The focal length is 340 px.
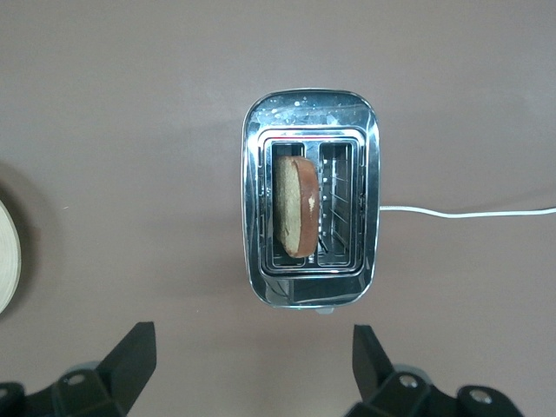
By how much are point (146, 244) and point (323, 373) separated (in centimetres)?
39.1

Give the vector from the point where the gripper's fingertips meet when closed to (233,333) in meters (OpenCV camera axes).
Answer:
(-0.072, 0.158, 0.428)

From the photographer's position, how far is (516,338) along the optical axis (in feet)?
1.993

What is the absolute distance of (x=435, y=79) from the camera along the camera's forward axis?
535 mm

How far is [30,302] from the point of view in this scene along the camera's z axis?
574 mm

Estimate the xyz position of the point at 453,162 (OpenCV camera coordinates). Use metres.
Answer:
(0.287, -0.080, 0.556)

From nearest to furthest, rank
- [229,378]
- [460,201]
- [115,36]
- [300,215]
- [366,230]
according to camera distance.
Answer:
[300,215] < [366,230] < [115,36] < [460,201] < [229,378]

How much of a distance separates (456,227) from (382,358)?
0.529m

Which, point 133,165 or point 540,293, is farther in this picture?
point 540,293

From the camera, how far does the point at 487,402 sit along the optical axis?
0.092 metres

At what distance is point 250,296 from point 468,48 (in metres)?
0.540

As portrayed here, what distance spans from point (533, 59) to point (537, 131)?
11.4 centimetres

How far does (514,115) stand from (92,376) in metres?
0.658

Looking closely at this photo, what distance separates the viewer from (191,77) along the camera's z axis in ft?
1.720

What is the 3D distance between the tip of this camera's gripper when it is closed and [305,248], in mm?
179

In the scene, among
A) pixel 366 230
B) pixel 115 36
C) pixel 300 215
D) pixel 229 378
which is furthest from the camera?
pixel 229 378

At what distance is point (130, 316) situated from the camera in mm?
582

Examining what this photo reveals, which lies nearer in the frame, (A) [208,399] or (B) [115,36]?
(B) [115,36]

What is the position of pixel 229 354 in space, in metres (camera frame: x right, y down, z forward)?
(-0.090, 0.258, 0.598)

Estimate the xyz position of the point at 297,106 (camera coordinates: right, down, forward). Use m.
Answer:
(0.019, -0.111, 0.359)

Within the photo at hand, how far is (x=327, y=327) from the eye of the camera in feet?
1.955

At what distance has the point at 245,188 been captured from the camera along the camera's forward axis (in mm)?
373

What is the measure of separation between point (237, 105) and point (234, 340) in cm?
40.3

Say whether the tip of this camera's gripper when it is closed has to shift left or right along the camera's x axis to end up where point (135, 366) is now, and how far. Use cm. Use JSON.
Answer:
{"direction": "left", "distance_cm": 4.5}

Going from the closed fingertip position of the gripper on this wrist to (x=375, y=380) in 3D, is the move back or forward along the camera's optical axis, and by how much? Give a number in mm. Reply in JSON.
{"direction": "back", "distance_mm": 48}

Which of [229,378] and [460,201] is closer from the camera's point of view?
[460,201]

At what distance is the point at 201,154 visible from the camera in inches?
21.37
